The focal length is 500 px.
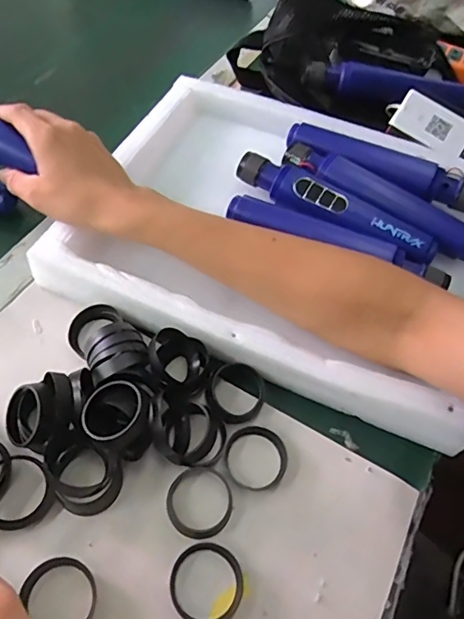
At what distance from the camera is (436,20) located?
694mm

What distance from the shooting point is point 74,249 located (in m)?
0.392

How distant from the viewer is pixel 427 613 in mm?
442

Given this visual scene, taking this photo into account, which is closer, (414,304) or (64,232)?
(414,304)

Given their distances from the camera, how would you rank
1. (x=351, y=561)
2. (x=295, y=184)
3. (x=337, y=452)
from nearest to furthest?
(x=351, y=561) → (x=337, y=452) → (x=295, y=184)

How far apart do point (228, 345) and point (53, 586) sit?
18.7cm

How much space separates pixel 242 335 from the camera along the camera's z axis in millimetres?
364

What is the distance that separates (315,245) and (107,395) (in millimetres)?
184

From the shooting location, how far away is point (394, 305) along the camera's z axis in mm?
346

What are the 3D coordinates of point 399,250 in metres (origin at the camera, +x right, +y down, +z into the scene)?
(0.137, -0.049, 0.410)

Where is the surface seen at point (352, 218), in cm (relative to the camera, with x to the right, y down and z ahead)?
(10.5, -8.0, 43.5)

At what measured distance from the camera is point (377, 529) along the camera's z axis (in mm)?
343

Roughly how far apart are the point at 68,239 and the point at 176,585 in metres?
0.259

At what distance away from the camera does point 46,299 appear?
0.410 metres

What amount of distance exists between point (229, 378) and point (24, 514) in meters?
0.166

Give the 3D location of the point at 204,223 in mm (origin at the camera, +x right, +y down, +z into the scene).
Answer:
(-21, -64, 369)

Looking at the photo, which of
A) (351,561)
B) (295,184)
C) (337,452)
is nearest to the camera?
(351,561)

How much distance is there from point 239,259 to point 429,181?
0.730 feet

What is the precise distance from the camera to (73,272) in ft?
1.245

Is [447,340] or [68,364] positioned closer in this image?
[447,340]

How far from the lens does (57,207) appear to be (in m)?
0.383

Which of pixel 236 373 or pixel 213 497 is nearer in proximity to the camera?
pixel 213 497

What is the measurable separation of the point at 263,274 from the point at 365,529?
187mm
